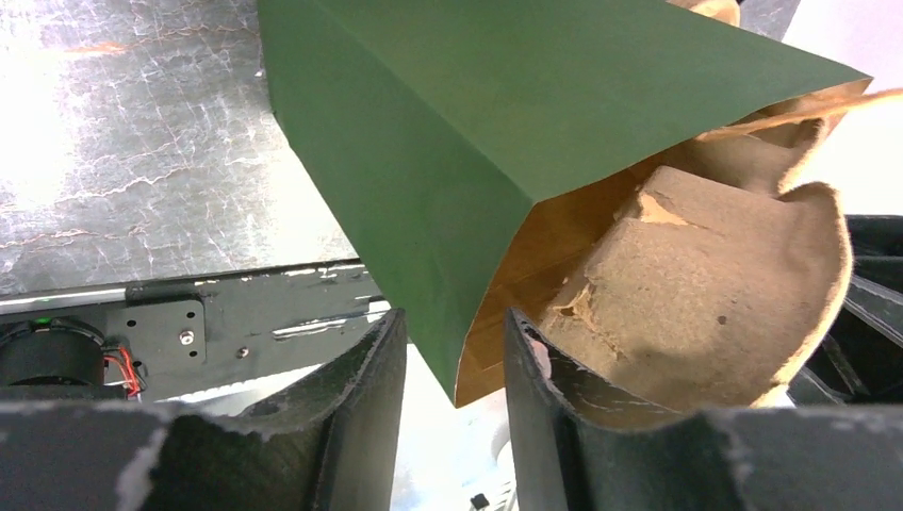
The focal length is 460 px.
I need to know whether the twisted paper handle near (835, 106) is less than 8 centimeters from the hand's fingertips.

no

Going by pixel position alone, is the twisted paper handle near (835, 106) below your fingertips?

no

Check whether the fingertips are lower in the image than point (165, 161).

yes

